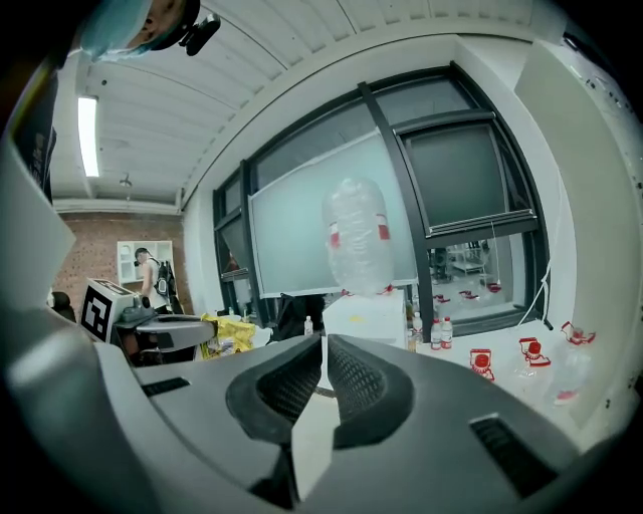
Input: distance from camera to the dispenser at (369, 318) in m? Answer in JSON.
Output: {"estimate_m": 0.51}
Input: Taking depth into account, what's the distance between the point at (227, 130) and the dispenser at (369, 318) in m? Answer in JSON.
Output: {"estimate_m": 2.64}
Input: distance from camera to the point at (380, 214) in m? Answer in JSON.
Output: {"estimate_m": 0.58}
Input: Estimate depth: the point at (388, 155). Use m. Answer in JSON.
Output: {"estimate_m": 1.04}
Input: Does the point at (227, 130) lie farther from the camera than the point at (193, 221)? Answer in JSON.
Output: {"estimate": false}
